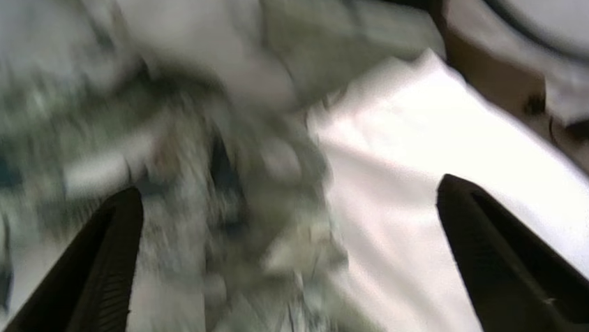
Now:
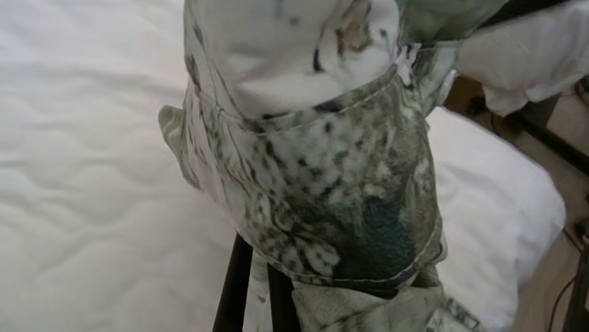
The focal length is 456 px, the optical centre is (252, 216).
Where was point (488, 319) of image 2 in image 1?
out of view
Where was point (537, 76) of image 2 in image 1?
out of view
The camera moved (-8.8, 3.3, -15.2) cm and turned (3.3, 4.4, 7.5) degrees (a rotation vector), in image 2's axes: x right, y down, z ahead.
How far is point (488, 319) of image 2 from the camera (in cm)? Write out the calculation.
Match in image 1: out of view, so can't triangulate
Depth by eye ≈ 48.1 cm
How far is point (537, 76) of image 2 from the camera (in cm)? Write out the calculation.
Match in image 1: out of view, so can't triangulate
Depth by eye ≈ 101.2 cm
